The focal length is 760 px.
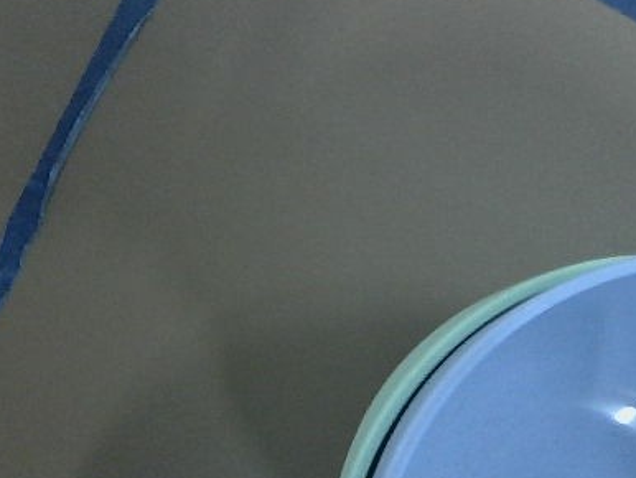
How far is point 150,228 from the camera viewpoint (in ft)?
0.755

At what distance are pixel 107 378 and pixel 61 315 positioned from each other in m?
0.023

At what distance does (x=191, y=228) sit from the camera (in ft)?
0.760

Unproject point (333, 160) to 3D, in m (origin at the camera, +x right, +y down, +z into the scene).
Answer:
(0.005, -0.024, 0.235)

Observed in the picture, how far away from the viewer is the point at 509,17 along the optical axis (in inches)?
9.34

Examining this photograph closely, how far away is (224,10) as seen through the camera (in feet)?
0.749

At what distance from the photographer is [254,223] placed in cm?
23.3

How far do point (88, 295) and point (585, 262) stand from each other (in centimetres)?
15.4

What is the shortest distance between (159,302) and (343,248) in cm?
5.9

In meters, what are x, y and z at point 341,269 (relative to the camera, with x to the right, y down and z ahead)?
(0.007, 0.009, 0.237)

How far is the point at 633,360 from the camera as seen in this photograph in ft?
0.657

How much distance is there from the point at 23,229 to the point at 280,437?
0.329 ft

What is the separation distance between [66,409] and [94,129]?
0.085 meters

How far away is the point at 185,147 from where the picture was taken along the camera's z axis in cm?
23.0

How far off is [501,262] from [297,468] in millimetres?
91

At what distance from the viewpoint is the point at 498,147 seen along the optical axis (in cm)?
23.9

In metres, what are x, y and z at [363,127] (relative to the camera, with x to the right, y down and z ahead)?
(0.014, -0.034, 0.235)

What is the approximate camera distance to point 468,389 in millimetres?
196
